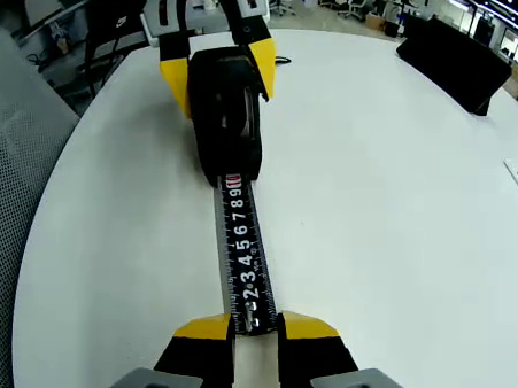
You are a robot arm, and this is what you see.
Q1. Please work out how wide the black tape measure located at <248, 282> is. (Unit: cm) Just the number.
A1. 2.2

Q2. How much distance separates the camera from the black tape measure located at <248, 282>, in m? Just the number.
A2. 0.129

